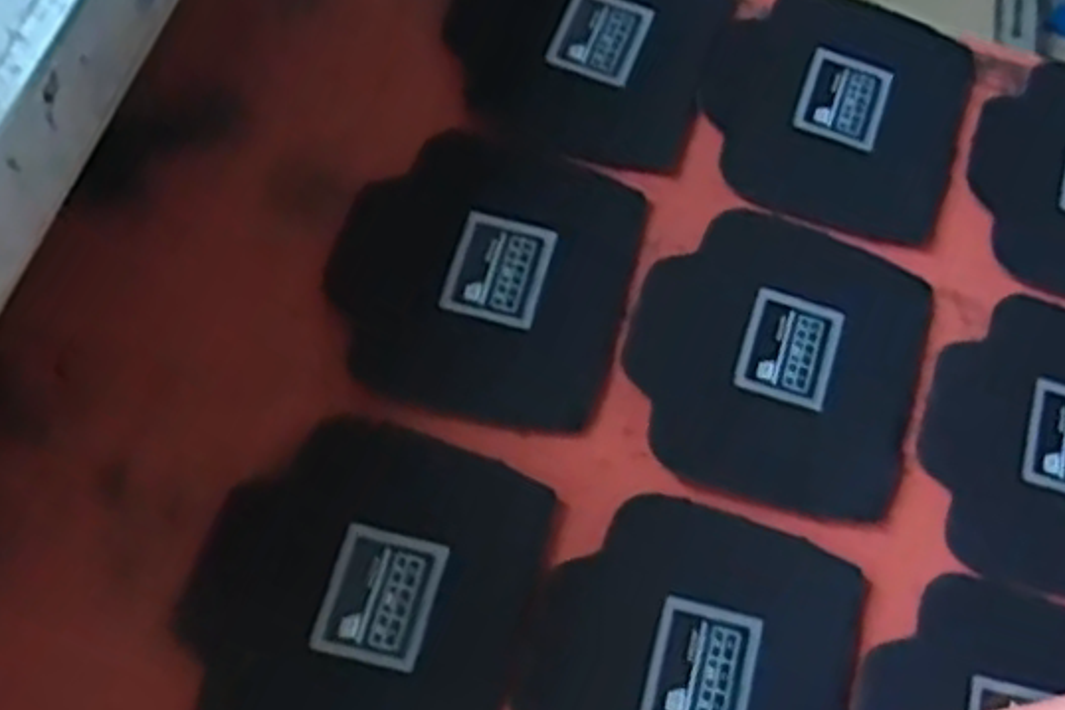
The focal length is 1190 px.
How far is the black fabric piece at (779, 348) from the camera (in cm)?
49.7
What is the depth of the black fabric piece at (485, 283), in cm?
49.6
